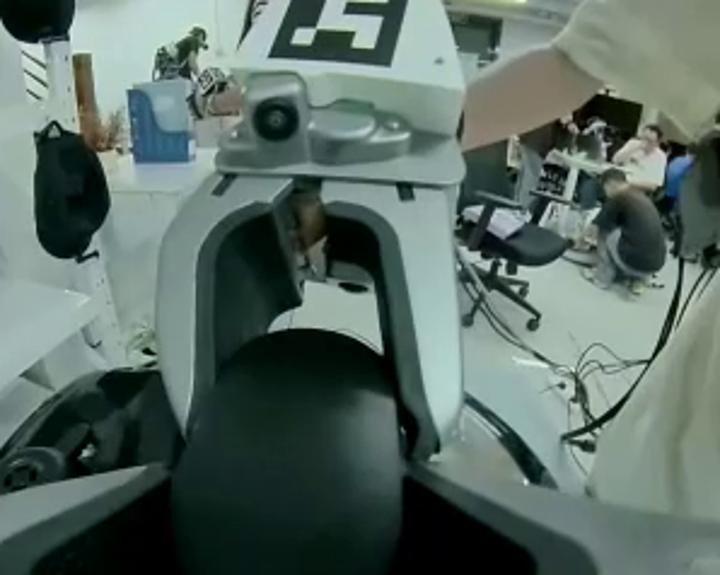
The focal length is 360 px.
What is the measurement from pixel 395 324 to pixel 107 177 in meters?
1.414

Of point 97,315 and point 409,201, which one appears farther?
point 97,315

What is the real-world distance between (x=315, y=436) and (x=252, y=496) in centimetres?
2.5

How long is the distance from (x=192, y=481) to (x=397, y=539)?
5.7 centimetres

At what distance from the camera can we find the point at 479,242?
5.954 feet

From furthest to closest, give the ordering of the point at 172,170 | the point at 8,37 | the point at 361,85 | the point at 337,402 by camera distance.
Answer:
the point at 172,170 → the point at 8,37 → the point at 361,85 → the point at 337,402

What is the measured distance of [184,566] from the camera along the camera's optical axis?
71 mm

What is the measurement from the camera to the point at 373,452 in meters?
0.101

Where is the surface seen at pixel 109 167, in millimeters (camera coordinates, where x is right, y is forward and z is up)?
(-927, 1137, 465)

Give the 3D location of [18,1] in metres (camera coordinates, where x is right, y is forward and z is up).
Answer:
(-0.510, 0.326, 0.467)

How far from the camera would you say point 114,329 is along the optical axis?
775 mm

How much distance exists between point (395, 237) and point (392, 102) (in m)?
0.054

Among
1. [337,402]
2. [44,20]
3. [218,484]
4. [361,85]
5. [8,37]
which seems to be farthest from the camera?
[8,37]

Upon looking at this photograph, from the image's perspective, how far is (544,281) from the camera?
2.544m

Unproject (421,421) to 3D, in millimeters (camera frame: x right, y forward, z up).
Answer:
(18, 101, -38)

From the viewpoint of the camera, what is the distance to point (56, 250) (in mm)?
546

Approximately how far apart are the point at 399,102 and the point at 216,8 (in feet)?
15.695

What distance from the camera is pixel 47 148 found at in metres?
0.462

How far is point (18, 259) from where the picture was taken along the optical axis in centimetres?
79.4

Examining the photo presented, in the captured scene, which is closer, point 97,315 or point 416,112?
point 416,112

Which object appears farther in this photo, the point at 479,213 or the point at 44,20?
the point at 479,213

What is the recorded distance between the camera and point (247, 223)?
0.445 feet

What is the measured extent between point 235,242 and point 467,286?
217.4 centimetres
